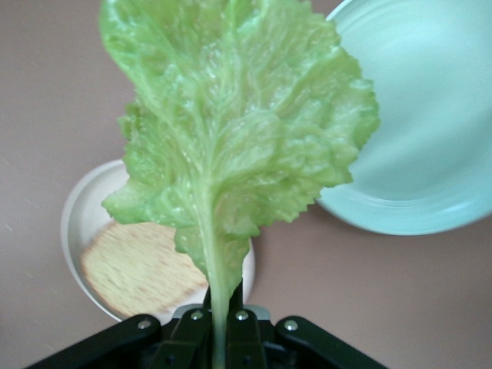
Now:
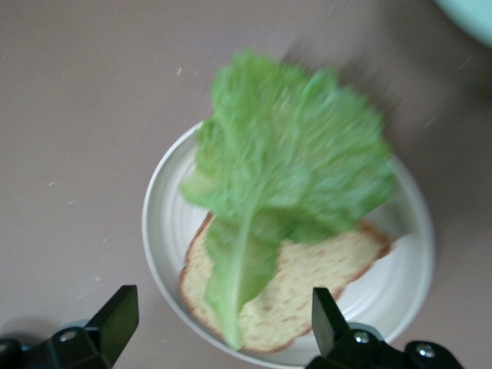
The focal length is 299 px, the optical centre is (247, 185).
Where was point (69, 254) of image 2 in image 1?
out of view
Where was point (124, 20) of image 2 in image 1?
[101, 50]
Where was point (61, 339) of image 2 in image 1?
on the gripper
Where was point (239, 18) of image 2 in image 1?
hidden
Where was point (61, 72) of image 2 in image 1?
[31, 59]
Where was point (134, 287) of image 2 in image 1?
on the gripper
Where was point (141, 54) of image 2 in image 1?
[106, 80]
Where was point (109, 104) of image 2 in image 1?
[67, 103]
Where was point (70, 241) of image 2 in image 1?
out of view
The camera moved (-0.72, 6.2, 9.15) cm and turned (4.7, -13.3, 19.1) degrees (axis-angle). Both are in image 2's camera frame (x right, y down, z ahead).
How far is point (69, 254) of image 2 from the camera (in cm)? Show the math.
Match in image 1: out of view, so can't triangulate
Depth by eye ~ 30.7 cm
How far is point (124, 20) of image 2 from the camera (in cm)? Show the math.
Match in image 1: (101, 50)
Lens distortion: small
With the camera's turn undone = (101, 50) rotated by (-4.7, 13.3, -19.1) degrees = (154, 126)
Parallax in y = 126 - 20 = 106 px
Pixels from centre = 126 - 185 = -59 px
Depth = (focal length * move down - pixels from centre * move ahead) / parallax = (299 * 6.2 - (-59) * 9.15) / 106 = (1853.8 - (-539.85)) / 106 = 2393.65 / 106 = 22.6 cm
